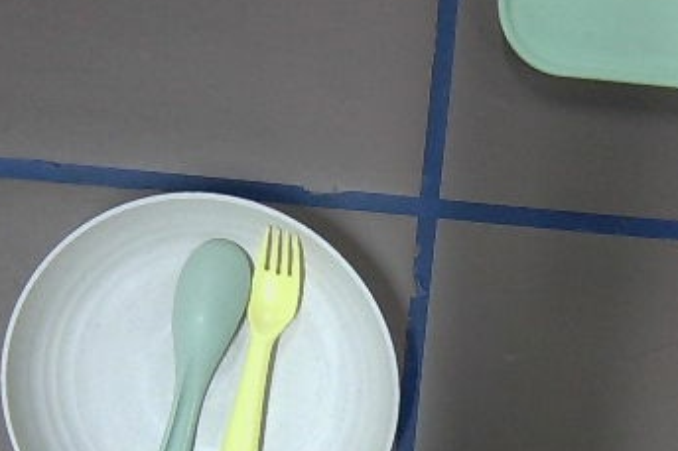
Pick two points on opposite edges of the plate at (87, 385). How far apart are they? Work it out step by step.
Real size ≈ 20.2 cm
Edge pixels: (0, 386), (399, 386)
Apparent size = 399 - 0 = 399 px
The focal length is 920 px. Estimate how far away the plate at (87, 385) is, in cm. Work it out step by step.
Depth = focal length · real size / apparent size = 920 · 20.2 / 399 = 46.6 cm
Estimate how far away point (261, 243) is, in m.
0.469
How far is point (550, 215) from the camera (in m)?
0.474
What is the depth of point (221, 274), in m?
0.474
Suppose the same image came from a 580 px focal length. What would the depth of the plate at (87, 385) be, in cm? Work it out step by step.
Depth = focal length · real size / apparent size = 580 · 20.2 / 399 = 29.4 cm
